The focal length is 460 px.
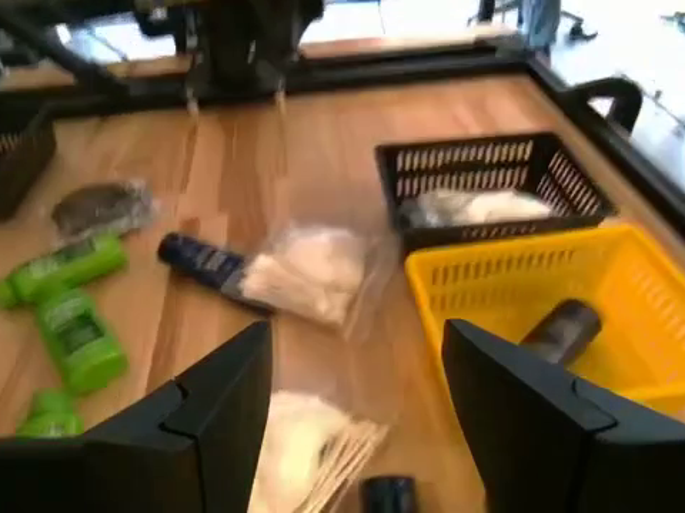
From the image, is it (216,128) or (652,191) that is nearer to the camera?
(652,191)

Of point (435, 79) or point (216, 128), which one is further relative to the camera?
point (435, 79)

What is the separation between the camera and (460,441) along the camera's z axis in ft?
0.858

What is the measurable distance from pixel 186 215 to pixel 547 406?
0.395 metres

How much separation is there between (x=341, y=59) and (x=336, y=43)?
72 mm

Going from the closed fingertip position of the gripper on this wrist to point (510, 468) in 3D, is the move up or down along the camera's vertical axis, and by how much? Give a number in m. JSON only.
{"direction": "down", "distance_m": 0.017}

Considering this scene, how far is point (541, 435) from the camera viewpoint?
6.9 cm

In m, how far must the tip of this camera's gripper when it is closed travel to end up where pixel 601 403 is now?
0.053

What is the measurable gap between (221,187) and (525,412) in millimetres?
414

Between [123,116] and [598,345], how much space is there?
0.563 metres

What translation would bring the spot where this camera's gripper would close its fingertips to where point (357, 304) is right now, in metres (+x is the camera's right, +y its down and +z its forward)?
(0.005, 0.016, 0.222)

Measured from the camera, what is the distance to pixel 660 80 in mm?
2379

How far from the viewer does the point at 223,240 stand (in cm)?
39.2

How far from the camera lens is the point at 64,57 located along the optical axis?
0.511 m

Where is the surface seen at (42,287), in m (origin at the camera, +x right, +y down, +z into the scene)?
(-0.225, 0.023, 0.333)

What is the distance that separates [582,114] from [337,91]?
0.922ft

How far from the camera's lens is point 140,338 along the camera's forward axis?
31.9 cm

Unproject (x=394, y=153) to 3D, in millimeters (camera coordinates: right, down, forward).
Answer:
(44, -88, 394)

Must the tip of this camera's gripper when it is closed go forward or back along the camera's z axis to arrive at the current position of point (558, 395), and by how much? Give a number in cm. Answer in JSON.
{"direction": "back", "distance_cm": 4.0}

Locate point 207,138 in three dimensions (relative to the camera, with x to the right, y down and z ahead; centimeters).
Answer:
(-15.3, -13.3, 51.5)

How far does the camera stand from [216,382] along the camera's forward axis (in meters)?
0.071

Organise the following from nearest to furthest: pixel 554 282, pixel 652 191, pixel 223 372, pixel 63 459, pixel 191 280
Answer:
1. pixel 63 459
2. pixel 223 372
3. pixel 554 282
4. pixel 191 280
5. pixel 652 191

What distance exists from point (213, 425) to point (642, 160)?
1.584 feet

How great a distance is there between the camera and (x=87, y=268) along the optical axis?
349 mm

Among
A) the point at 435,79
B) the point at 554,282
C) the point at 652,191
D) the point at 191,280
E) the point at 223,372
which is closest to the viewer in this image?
the point at 223,372

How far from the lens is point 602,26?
113.85 inches

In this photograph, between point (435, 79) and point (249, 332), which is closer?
point (249, 332)
